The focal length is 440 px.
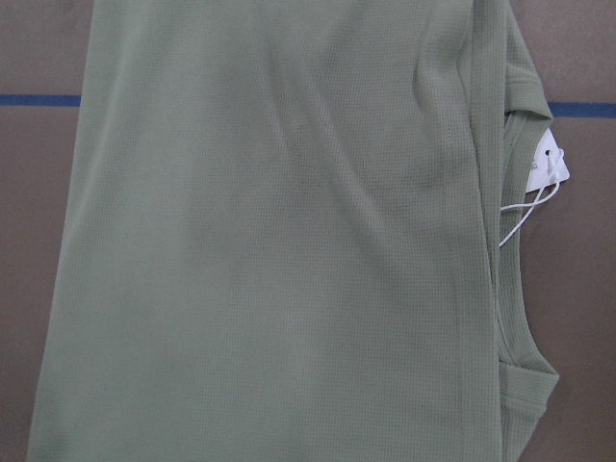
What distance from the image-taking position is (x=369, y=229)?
0.299 meters

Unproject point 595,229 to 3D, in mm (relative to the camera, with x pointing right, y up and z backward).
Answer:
(176, 0, -274)

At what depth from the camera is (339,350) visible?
11.63 inches

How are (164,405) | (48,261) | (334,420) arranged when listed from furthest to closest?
(48,261) → (164,405) → (334,420)

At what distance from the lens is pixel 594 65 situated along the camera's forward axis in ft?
0.929

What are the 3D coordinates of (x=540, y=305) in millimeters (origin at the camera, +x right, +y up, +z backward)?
(144, -47, -276)

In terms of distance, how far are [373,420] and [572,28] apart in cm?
28.4

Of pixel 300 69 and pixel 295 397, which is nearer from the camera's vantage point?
pixel 295 397

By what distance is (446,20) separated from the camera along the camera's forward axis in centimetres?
30.7

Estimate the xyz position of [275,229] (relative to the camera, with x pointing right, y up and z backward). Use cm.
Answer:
(-2.4, 0.0, -31.5)

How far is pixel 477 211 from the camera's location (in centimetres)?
28.3

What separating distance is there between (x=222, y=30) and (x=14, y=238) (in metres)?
0.238

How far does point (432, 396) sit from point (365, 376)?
0.043 m

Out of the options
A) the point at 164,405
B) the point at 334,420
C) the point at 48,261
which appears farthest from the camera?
the point at 48,261

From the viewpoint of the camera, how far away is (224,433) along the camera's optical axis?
0.999 ft

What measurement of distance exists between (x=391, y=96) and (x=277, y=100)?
3.23 inches

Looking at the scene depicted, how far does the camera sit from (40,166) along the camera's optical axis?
0.366 meters

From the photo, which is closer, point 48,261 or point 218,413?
point 218,413

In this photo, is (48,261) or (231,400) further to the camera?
(48,261)

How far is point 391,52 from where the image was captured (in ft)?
1.027

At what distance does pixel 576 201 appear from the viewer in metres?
0.278

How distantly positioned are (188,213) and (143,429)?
15.7cm

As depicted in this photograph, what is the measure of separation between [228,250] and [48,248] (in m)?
0.154
